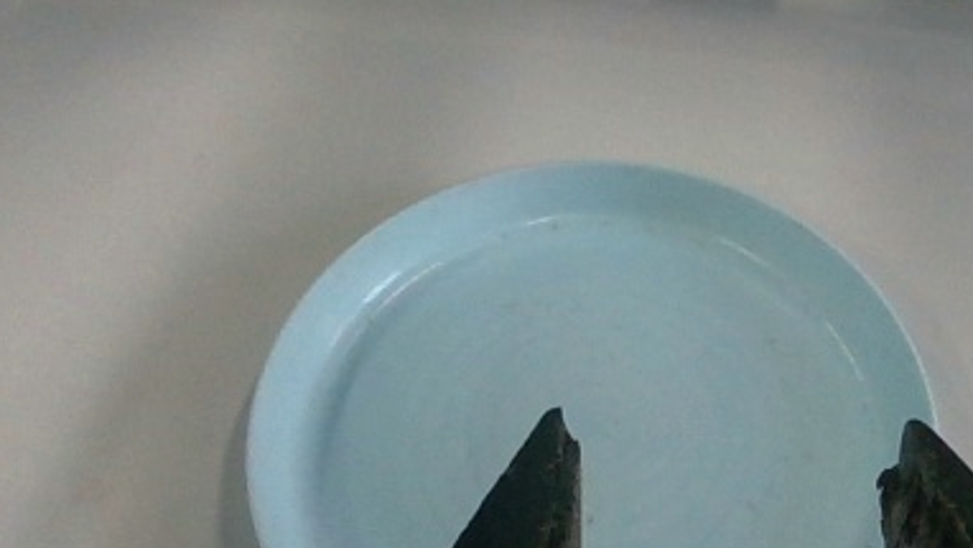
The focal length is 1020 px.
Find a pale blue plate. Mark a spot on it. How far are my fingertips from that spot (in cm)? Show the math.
Where the fingertips would meet: pixel (726, 444), depth ≈ 10.1 cm
Pale blue plate: pixel (732, 373), depth ≈ 30.4 cm
Forward = object depth - fingertip depth = 30.4 - 10.1 = 20.3 cm
Right of the fingertips ≈ 2.0 cm
Down from the fingertips ≈ 2.5 cm
Total distance = √(forward² + right² + down²) = √(20.3² + 2.0² + 2.5²) = 20.6 cm
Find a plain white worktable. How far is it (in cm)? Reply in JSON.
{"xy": [103, 131], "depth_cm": 37.4}
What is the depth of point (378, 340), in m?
0.30
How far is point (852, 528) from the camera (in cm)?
27.0
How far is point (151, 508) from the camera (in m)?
0.27
